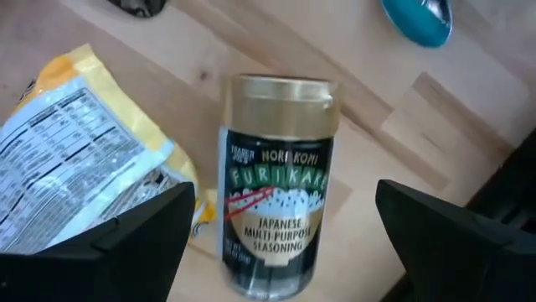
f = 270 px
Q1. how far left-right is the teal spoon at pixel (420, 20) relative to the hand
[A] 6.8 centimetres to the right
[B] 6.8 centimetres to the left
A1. A

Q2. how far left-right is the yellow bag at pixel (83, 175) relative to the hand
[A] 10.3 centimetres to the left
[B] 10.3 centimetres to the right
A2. A

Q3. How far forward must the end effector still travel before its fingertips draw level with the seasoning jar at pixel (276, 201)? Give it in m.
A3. 0.012 metres

